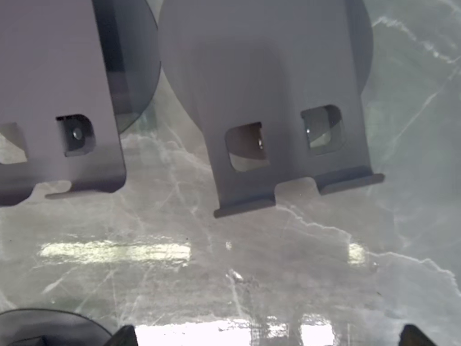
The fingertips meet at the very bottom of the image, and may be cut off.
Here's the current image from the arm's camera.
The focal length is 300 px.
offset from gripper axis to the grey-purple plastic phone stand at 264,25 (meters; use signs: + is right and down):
[-0.002, -0.082]
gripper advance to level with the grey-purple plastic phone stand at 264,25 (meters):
0.057
